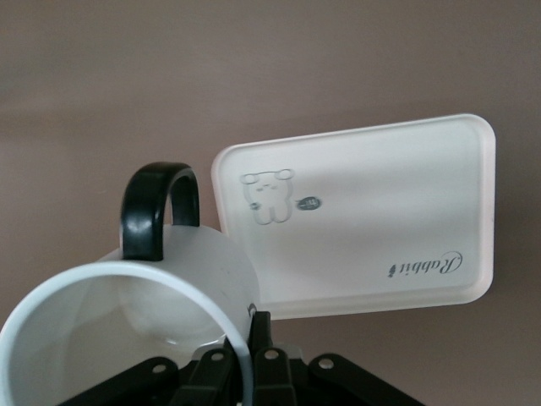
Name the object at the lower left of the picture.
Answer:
A white mug
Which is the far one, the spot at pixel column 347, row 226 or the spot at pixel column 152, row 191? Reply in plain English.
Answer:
Farther: the spot at pixel column 347, row 226
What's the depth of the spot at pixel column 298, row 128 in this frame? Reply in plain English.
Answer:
Around 0.362m.
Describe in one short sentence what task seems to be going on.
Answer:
The gripper seems to be grasping a mug by its rim to move it.
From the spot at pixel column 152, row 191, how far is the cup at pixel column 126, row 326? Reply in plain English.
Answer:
My estimate is 0.104m.
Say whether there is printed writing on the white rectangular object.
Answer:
Yes, there is.
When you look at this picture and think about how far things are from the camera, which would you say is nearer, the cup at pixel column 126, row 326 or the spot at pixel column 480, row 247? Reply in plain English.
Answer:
The cup at pixel column 126, row 326 is closer to the camera.
